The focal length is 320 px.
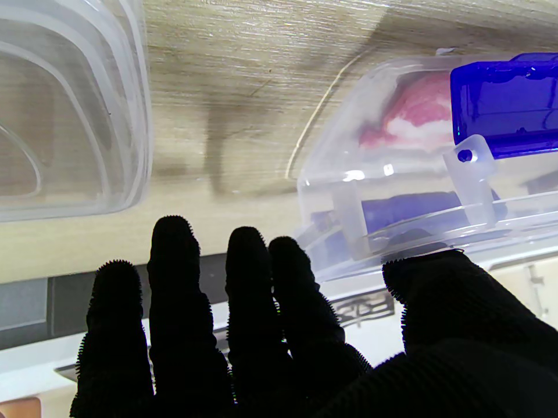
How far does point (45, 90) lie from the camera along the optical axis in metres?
0.10

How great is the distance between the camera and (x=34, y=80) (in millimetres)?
94

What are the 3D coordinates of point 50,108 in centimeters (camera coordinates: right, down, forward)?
(-7.5, -3.3, 10.6)

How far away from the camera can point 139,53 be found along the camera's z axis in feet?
0.30

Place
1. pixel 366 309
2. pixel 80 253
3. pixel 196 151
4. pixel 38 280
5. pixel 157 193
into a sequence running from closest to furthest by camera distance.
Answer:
pixel 196 151 → pixel 157 193 → pixel 80 253 → pixel 38 280 → pixel 366 309

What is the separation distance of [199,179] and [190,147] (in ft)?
0.13

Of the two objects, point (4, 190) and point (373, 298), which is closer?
point (4, 190)

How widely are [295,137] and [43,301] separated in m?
0.38

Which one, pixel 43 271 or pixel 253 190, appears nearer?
pixel 253 190

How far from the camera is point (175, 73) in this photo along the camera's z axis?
3.98 inches

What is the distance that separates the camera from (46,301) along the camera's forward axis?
37.1 cm

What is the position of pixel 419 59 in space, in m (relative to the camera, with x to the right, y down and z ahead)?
(0.052, -0.055, 0.116)

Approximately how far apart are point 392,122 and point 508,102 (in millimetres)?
58

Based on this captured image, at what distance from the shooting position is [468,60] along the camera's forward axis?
4.78 inches

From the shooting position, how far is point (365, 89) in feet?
0.42

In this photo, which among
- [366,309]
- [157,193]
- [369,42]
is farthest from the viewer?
[366,309]

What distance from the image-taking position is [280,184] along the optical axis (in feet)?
0.72

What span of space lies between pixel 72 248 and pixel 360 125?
0.26 metres

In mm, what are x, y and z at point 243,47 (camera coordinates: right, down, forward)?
(-11, -49, 96)

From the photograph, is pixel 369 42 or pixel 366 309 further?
pixel 366 309

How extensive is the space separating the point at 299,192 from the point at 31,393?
1.171 feet

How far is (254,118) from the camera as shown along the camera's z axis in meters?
0.13

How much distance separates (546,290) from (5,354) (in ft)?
2.85
